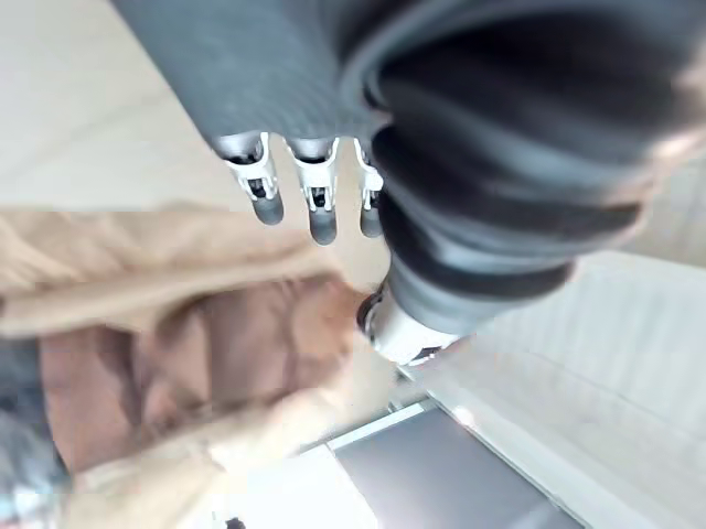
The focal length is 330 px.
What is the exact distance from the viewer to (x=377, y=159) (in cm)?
7.4

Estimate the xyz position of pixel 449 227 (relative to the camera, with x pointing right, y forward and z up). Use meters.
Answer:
(0.019, 0.071, 0.010)

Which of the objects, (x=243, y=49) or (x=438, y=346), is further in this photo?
(x=438, y=346)

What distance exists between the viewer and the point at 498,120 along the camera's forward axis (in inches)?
2.12

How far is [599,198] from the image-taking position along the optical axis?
2.34 inches

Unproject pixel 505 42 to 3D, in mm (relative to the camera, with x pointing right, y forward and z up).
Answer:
(21, 48, 34)

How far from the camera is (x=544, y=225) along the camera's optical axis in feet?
0.212

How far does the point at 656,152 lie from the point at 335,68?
0.050 meters

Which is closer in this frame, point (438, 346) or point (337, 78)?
point (337, 78)

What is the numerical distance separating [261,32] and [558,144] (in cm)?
4.7

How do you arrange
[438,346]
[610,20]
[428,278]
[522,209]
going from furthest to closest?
[438,346] > [428,278] > [522,209] > [610,20]

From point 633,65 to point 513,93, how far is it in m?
0.015

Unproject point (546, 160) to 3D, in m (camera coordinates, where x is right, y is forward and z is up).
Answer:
(0.031, 0.057, 0.020)

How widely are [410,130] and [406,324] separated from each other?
0.119 m

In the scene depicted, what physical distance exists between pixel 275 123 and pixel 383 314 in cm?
12.9

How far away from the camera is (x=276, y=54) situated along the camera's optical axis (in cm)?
4.8

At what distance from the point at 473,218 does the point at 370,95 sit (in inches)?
1.21

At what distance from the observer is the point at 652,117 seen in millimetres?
46

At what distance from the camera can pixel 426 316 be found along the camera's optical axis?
11.0 centimetres

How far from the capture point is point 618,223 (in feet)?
0.205

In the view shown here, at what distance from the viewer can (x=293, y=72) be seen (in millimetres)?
53

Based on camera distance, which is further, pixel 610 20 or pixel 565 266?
pixel 565 266

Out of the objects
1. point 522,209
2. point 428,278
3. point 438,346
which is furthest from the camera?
point 438,346
